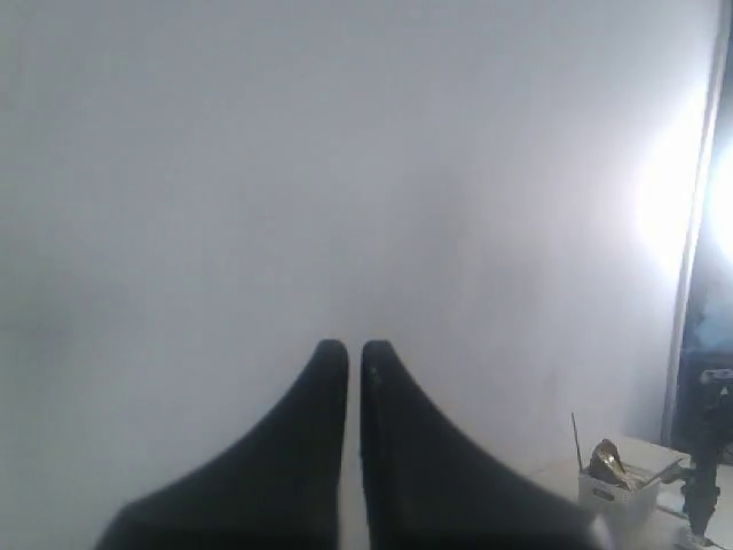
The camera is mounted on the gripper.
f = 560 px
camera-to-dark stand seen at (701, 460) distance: 1.36 m.
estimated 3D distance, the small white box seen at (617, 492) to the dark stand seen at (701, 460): 0.23 m.
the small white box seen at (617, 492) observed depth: 1.31 m.
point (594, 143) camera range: 1.54 m.
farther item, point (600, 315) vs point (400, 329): Point (600, 315).
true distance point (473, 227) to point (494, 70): 0.33 m.
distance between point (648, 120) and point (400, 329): 1.23 m.
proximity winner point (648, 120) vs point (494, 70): Point (494, 70).
